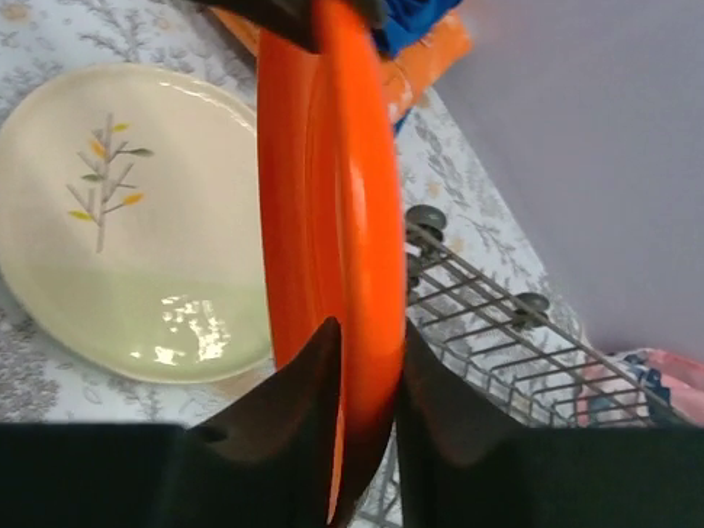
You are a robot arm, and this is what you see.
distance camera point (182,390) 337 mm
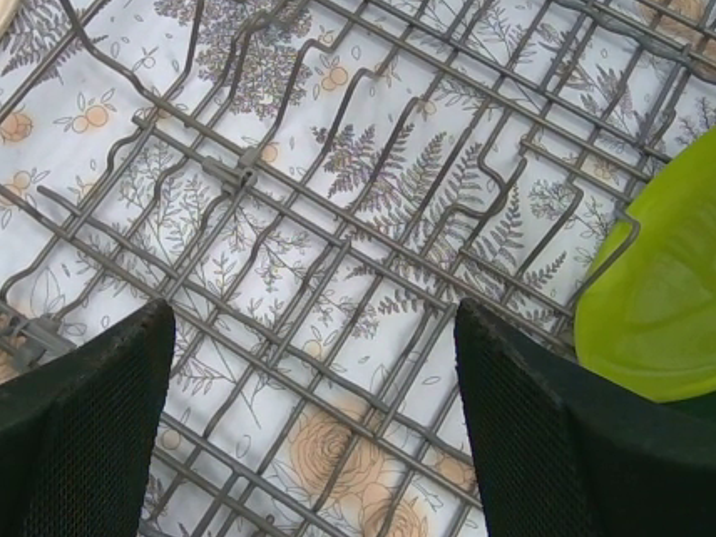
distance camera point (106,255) 319 mm
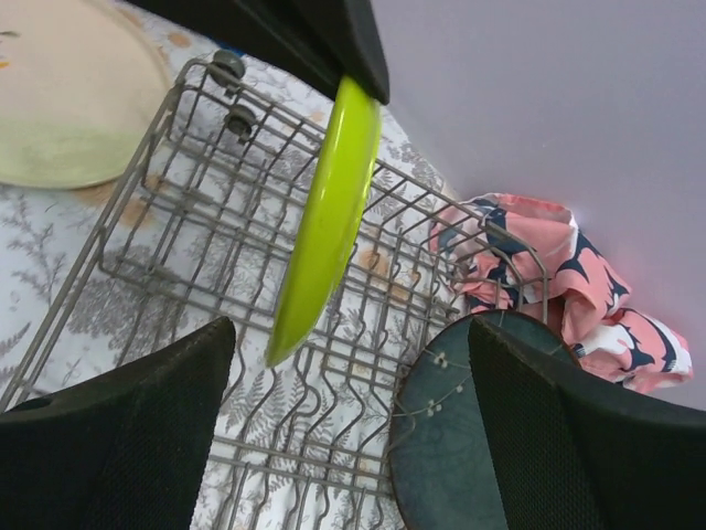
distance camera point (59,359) 326 mm
